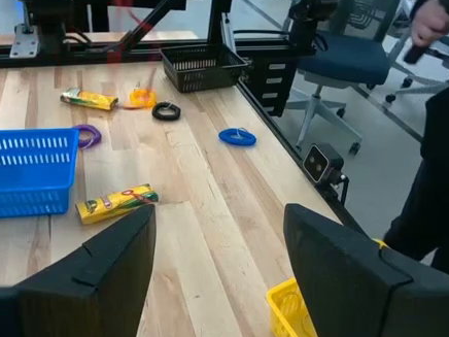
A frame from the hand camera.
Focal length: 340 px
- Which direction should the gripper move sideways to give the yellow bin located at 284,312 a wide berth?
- left
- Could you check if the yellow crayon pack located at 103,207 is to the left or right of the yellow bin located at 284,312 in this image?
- left
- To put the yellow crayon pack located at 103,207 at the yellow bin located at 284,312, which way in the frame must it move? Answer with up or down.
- down
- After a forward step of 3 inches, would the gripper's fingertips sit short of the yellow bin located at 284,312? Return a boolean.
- true
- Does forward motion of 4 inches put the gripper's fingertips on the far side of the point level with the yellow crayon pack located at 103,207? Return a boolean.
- false
